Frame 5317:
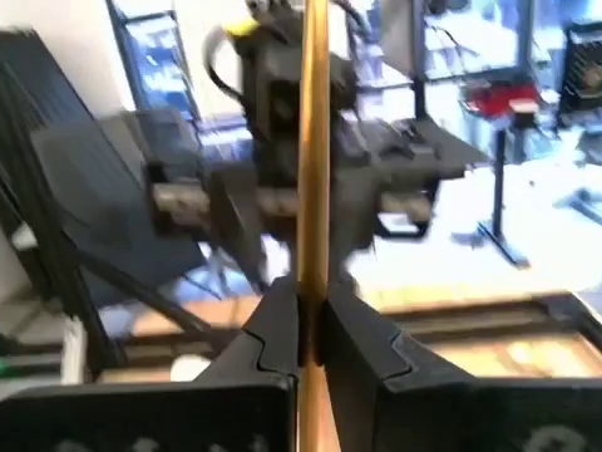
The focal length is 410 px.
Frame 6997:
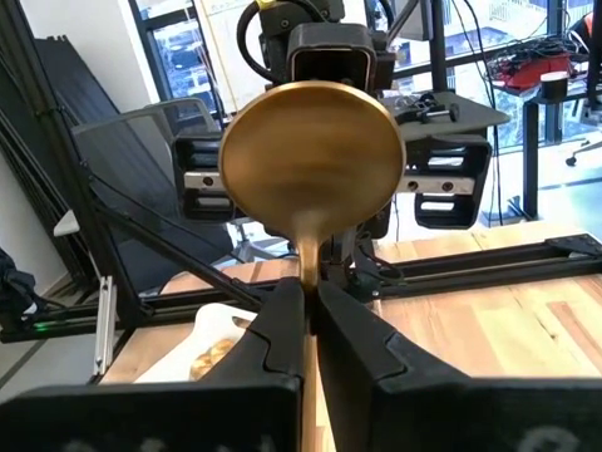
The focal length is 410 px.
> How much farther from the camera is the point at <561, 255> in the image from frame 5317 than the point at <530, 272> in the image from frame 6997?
1.7 m
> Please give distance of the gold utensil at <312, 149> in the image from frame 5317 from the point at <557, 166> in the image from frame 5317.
Roughly 3.8 m
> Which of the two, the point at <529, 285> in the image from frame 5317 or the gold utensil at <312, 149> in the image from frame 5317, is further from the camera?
The point at <529, 285> in the image from frame 5317
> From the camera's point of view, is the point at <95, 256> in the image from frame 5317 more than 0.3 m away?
Yes
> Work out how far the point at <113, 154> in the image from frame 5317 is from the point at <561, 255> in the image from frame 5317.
Roughly 2.5 m
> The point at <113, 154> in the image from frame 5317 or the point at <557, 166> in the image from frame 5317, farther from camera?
The point at <557, 166> in the image from frame 5317
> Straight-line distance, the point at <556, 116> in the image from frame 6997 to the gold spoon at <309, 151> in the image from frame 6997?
Roughly 3.9 m
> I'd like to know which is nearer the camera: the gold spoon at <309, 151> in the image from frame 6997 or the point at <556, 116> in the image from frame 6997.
The gold spoon at <309, 151> in the image from frame 6997
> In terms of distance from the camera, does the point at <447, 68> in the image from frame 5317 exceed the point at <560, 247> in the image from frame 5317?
Yes
